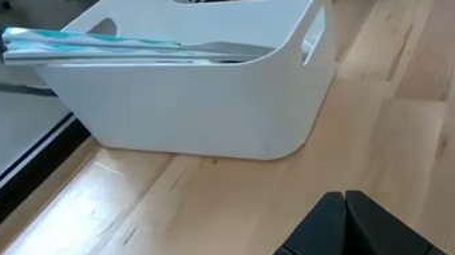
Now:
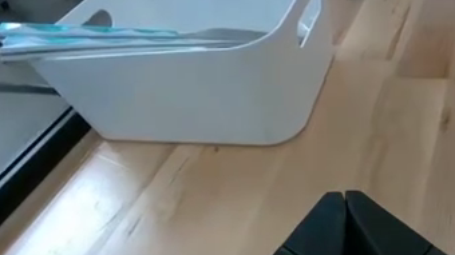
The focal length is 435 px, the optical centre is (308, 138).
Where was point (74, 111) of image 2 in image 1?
[74, 117]
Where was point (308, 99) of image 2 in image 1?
[308, 116]
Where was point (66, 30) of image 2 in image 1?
[71, 37]
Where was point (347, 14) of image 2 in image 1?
[349, 32]
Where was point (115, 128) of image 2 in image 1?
[115, 136]
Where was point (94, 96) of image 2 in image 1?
[96, 104]
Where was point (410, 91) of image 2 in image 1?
[409, 112]
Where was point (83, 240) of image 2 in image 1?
[78, 248]
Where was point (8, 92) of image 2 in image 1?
[4, 92]
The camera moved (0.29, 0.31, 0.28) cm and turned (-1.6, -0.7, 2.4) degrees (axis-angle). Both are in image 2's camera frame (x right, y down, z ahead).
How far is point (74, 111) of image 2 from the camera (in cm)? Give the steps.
In image 1: (74, 117)
Lens distortion: small
Corrected for the turn = (74, 117) rotated by (1.6, 0.7, -2.4) degrees = (80, 115)
Disparity in x = 80 − 74 = 6 px, too small to triangulate
Depth by eye ≈ 34.7 cm
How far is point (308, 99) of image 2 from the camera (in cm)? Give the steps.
In image 1: (308, 116)
Lens distortion: small
Corrected for the turn = (308, 116) rotated by (1.6, 0.7, -2.4) degrees = (312, 104)
Disparity in y = 104 − 99 = 5 px, too small to triangulate
Depth by eye ≈ 29.5 cm
